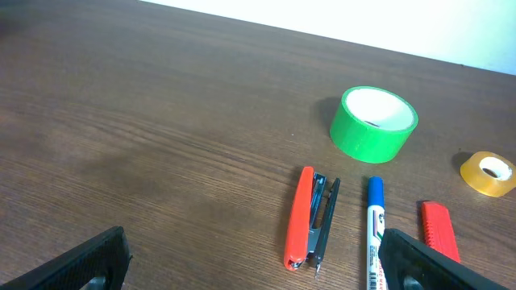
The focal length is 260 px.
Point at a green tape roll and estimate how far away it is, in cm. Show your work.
Position in the image: (376, 134)
Opposite edges: (337, 112), (406, 138)
Apparent span = sqrt((406 - 337)^2 + (138 - 112)^2) = 74 px
Real span ≈ 8.1 cm
Depth = focal length * real span / apparent span = 260 * 8.1 / 74 = 28.5 cm
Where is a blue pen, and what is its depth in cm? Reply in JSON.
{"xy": [373, 236], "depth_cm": 23.1}
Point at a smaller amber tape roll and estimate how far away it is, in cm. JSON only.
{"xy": [488, 171], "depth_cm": 31.5}
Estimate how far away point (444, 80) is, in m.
0.47
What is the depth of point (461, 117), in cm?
39.8
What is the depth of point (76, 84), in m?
0.37
